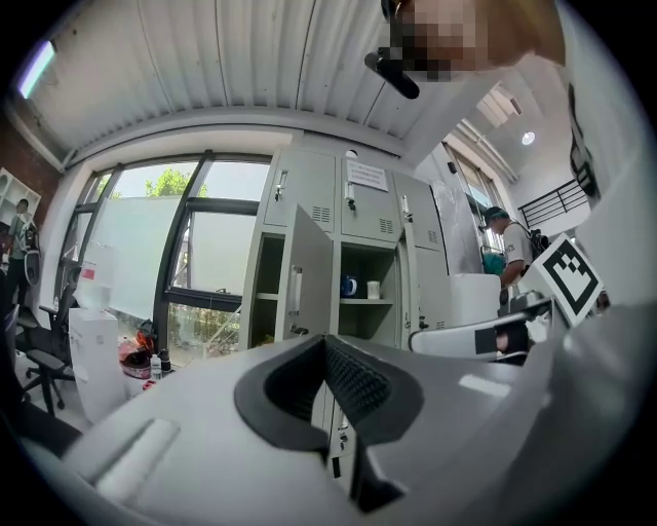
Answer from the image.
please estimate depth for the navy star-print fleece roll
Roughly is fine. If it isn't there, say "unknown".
unknown
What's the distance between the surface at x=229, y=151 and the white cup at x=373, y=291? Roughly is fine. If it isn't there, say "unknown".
My estimate is 199 centimetres.
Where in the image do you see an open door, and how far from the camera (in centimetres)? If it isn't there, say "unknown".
x=307, y=272, 37 centimetres
